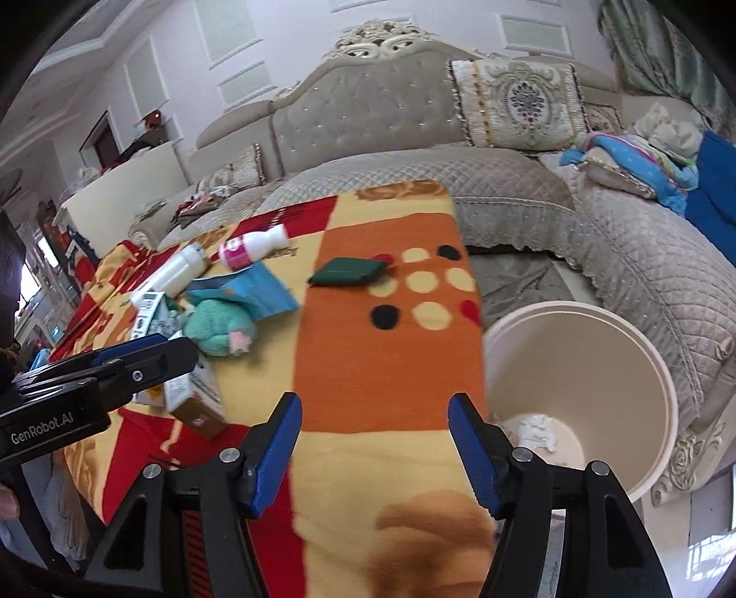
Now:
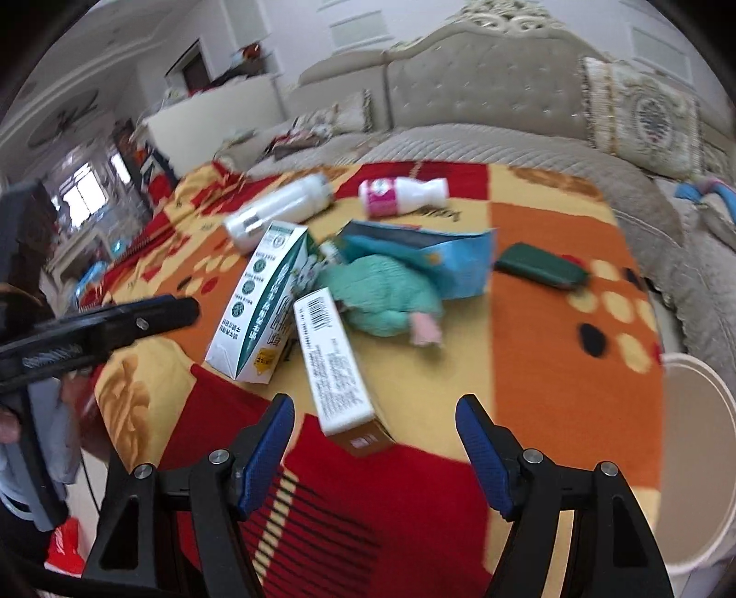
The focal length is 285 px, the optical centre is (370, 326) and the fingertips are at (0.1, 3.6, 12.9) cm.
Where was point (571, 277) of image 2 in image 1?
[366, 272]
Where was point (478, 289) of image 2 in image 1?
[292, 304]
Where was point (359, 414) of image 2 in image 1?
[183, 397]
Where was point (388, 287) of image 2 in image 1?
[211, 319]
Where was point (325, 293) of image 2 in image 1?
[180, 333]
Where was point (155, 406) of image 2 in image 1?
[99, 446]
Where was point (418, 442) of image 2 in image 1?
[241, 421]
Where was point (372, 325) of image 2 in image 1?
[209, 348]
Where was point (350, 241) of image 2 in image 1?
[191, 294]
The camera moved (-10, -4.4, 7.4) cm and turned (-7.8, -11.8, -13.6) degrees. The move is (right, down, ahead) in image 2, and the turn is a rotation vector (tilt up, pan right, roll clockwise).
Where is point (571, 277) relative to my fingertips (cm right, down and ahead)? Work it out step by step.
Match in image 1: (366, 272)
Lens distortion: too large to triangulate
Depth by eye: about 19.6 cm
Right of the camera: about 17.1 cm
Down from the camera: about -4.3 cm
From the fingertips = (right, down, depth) - fingertips = (17.1, -4.3, 19.6) - (0.1, 3.6, 12.9) = (17.0, -7.9, 6.7) cm
Between the fingers? no
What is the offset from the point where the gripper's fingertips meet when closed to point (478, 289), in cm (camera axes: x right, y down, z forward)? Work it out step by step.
Match in image 1: (292, 304)
Lens distortion: too large to triangulate
Depth by eye: about 20.1 cm
Right of the camera: about 8.1 cm
Down from the camera: about -2.8 cm
From the fingertips = (right, down, depth) - fingertips = (8.1, -2.8, 20.1) - (0.1, 3.6, 12.9) = (8.0, -6.4, 7.2) cm
Between the fingers? no
